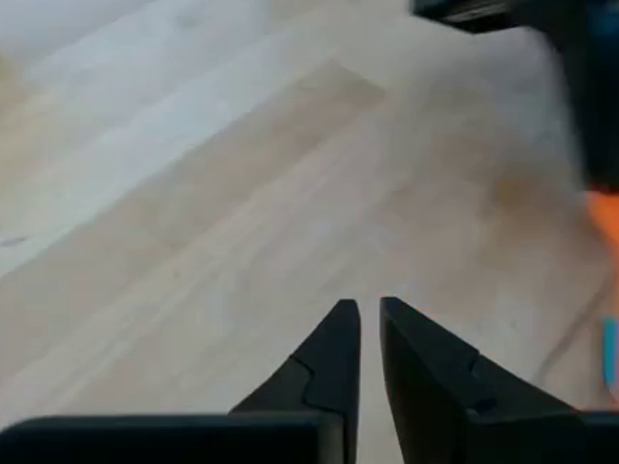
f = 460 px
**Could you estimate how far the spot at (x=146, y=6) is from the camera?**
Approximately 32.6 cm

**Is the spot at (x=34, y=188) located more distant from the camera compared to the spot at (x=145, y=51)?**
No

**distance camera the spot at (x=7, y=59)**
Approximately 30.4 cm

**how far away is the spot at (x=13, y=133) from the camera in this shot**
Approximately 26.2 cm

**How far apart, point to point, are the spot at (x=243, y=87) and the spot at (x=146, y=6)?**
Approximately 12.4 cm

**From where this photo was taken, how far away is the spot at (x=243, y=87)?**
Approximately 26.8 cm

